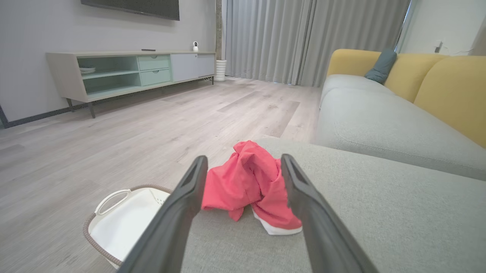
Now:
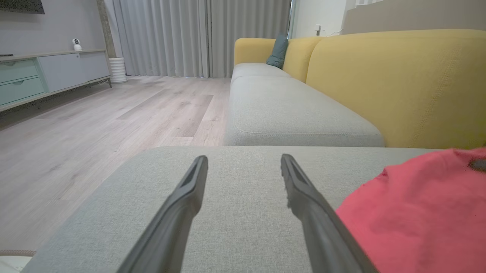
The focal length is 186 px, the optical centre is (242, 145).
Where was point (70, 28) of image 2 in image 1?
[193, 33]
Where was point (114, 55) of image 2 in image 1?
[220, 58]
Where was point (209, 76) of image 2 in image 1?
[296, 84]
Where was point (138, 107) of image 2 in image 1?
[233, 104]
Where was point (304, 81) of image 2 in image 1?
[412, 101]
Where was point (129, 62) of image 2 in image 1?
[229, 65]
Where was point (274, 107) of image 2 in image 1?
[381, 123]
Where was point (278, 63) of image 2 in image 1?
[380, 78]
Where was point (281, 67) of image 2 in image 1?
[383, 83]
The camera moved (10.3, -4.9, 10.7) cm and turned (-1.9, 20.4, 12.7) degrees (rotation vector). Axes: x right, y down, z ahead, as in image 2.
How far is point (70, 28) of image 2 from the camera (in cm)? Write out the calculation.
In image 1: (193, 33)
Lens distortion: too large to triangulate
Estimated depth ≈ 223.1 cm
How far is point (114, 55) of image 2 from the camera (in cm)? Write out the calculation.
In image 1: (220, 58)
Lens distortion: small
With the camera's turn undone = (220, 58) rotated by (1.9, -20.4, -12.7) degrees = (122, 54)
Disparity in x = 122 - 114 = 8 px, too small to triangulate
Estimated depth ≈ 283.9 cm
